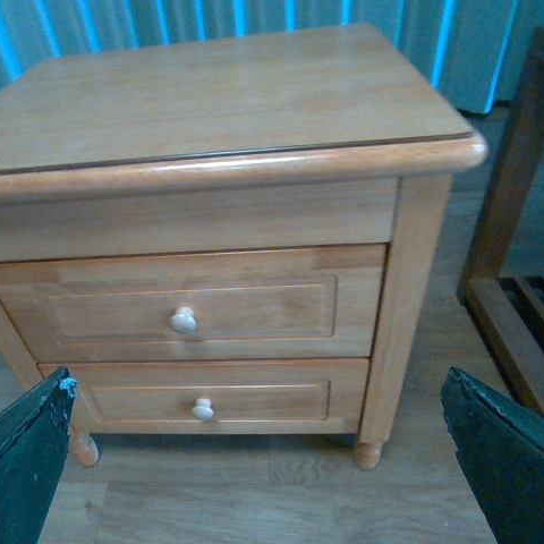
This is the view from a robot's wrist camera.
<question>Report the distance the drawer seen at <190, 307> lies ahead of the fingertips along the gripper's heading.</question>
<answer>about 29.0 cm</answer>
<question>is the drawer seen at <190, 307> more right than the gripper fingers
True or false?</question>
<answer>false</answer>
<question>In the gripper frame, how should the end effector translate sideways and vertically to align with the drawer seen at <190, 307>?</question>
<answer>left by 3.0 cm, then down by 17.5 cm</answer>
